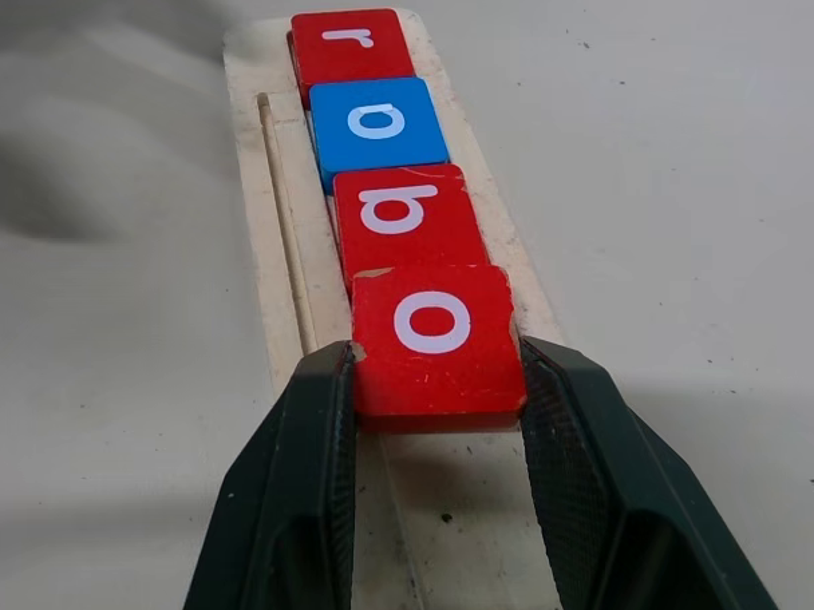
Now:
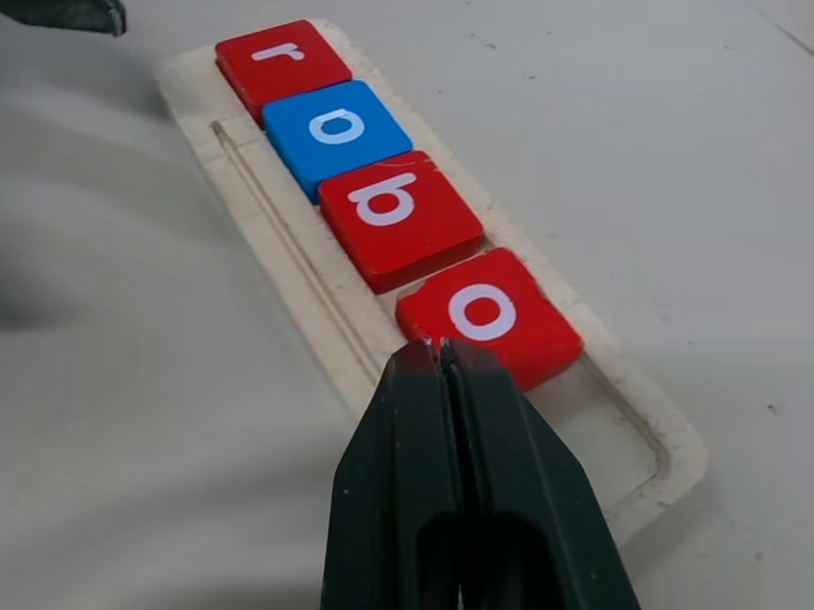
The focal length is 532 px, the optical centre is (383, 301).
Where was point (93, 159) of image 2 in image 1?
[147, 103]
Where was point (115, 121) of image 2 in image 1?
[179, 69]
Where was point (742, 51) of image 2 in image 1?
out of view
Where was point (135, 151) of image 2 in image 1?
[189, 102]
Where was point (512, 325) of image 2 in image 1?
moved
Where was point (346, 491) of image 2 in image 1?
on the gripper
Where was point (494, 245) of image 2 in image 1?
moved
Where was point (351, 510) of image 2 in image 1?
on the gripper
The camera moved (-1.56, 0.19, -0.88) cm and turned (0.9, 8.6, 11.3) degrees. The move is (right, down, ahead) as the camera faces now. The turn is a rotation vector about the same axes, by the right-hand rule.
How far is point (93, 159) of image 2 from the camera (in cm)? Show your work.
In image 1: (147, 103)
Lens distortion: small
Corrected for the turn = (147, 103) rotated by (-0.9, -8.6, -11.3) degrees = (8, 158)
Shift in x = 8 - 93 = -85 px
Pixels from centre = 8 - 383 = -375 px
Depth = (focal length * move right - pixels from centre * move ahead) / shift = (532 * (-1.56) - (-375) * (-0.88)) / (-85) = (-829.92 - 330) / (-85) = -1159.92 / (-85) = 13.6 cm
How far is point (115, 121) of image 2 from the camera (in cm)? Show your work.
In image 1: (179, 69)
Lens distortion: small
Corrected for the turn = (179, 69) rotated by (-0.9, -8.6, -11.3) degrees = (38, 117)
Shift in x = 38 - 115 = -77 px
Pixels from centre = 38 - 383 = -345 px
Depth = (focal length * move right - pixels from centre * move ahead) / shift = (532 * (-1.56) - (-345) * (-0.88)) / (-77) = (-829.92 - 303.6) / (-77) = -1133.52 / (-77) = 14.7 cm
